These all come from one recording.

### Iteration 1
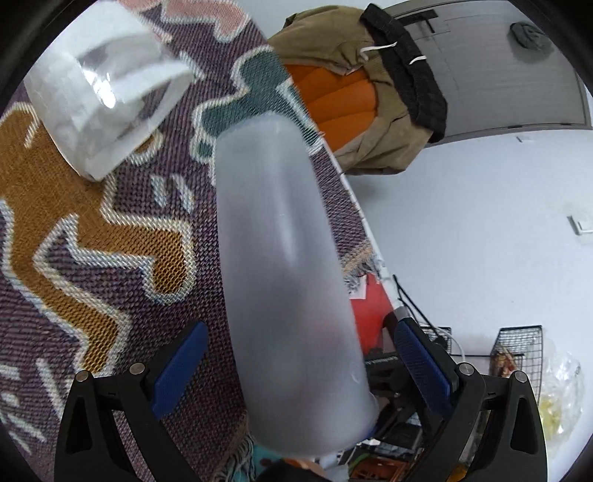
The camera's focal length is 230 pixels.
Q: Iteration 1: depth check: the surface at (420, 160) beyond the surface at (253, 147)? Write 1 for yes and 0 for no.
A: 1
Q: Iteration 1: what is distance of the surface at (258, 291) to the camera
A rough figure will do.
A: Around 0.10 m

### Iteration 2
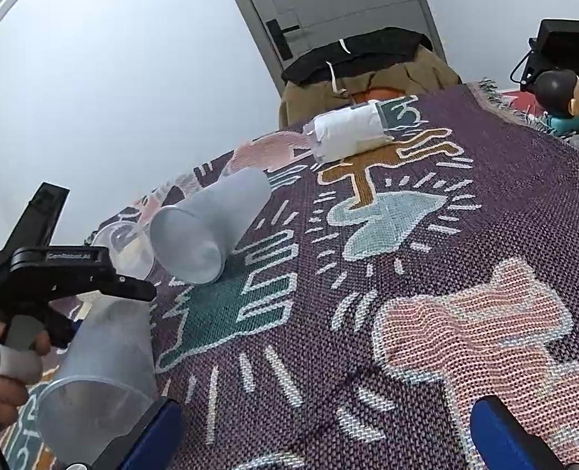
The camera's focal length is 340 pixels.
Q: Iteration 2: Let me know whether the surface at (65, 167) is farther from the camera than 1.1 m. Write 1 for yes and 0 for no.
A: 1
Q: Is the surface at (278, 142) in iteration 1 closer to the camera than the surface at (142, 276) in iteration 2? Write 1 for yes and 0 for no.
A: 1
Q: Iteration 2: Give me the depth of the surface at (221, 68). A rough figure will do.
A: Around 1.63 m
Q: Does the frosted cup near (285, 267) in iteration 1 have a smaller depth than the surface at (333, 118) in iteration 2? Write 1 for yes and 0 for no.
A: 1
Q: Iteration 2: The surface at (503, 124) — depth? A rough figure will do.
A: Around 0.36 m
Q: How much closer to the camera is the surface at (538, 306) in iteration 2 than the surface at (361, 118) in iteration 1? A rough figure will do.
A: 0.42 m
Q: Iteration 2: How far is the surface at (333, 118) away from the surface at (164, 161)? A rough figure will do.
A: Around 1.70 m
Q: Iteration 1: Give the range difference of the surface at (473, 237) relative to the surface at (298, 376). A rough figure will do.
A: Around 0.49 m
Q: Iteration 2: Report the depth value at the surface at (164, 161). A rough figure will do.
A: Around 1.90 m
